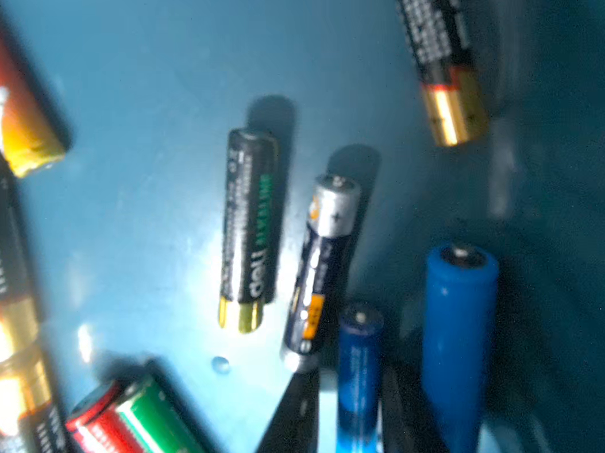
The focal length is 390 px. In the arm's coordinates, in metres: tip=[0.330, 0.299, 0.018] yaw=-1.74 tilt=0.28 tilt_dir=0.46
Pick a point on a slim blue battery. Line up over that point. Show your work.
Slim blue battery: pixel (358, 405)
Going straight down, the gripper lands at: (333, 391)
Error right in the picture ≈ 0.006 m
Error up in the picture ≈ 0.004 m
Picture right, in the arm's axes = (cos(yaw), sin(yaw)) = (cos(-1.74), sin(-1.74)) = (-0.168, -0.986)
Picture up, in the arm's axes = (-sin(yaw), cos(yaw)) = (0.986, -0.168)
Move = error right × picture right + error up × picture up = 0.006 × (-0.168, -0.986) + 0.004 × (0.986, -0.168) = (0.003, -0.007) m
Goal = tip + move = (0.330, 0.299) + (0.003, -0.007) = (0.333, 0.292) m
Length of the move = √(0.003² + (-0.007)²) = 0.008 m
Already lined up (within 0.02 m)? 0.008 < 0.02, so yes
